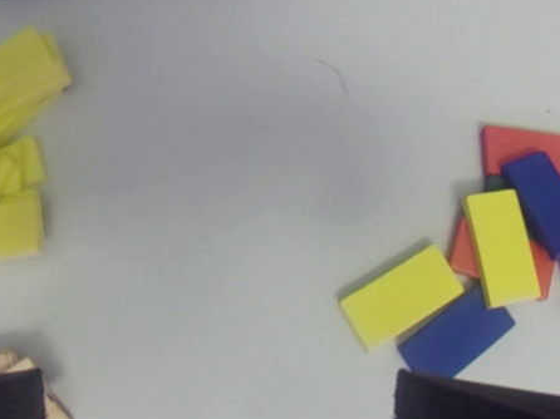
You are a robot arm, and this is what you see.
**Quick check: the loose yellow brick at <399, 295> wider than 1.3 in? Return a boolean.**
false

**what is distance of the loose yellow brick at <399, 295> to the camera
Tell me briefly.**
The range from the camera to the loose yellow brick at <399, 295> is 7.7 in.

